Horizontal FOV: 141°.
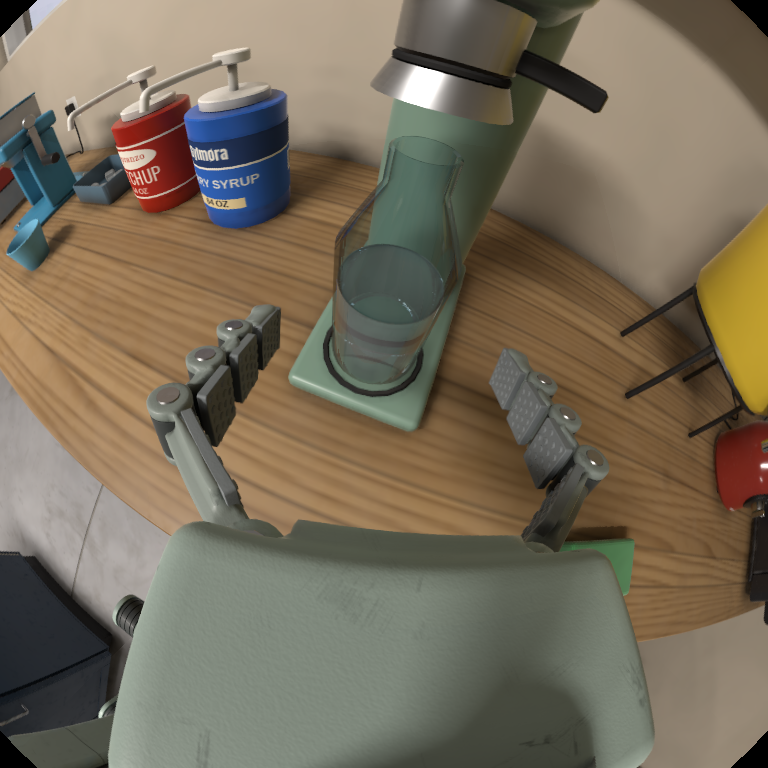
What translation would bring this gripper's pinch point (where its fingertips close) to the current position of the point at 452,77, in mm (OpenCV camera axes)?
(19, -86, -82)

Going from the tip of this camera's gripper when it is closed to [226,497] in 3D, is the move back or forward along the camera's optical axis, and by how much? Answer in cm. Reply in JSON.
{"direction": "back", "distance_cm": 9.0}

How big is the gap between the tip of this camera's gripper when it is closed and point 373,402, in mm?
132

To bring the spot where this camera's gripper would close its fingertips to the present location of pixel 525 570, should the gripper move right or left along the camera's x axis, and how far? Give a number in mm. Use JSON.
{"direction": "right", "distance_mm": 19}

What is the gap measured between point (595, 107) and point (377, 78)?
0.278 feet

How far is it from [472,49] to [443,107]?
0.026 meters

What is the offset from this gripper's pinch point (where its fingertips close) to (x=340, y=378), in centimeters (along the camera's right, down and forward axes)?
(-4.3, 1.2, 12.7)

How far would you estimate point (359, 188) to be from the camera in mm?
432

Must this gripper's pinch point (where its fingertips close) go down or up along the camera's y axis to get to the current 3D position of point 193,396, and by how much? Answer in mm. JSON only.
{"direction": "down", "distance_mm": 21}

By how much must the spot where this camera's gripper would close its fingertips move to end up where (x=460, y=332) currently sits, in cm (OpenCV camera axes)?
(8.4, -4.2, 19.7)

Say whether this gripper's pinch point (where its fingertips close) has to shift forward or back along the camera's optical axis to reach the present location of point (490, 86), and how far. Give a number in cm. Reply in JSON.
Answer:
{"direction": "back", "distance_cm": 7.9}

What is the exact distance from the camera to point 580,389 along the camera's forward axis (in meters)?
0.345

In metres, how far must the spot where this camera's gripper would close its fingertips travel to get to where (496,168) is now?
0.158

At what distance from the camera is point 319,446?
0.273 metres

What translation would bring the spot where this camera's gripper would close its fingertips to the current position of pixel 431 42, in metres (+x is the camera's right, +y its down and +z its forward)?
(0.012, -0.095, -0.092)

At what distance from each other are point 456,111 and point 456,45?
2.6 centimetres

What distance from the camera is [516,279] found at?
40.1 cm

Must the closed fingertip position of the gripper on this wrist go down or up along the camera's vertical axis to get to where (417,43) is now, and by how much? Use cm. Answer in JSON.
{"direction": "up", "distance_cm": 9.7}

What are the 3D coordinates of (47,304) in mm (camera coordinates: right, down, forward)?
(-530, -125, 271)

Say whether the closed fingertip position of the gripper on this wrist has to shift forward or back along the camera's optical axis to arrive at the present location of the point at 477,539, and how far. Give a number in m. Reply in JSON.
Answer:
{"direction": "back", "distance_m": 0.098}
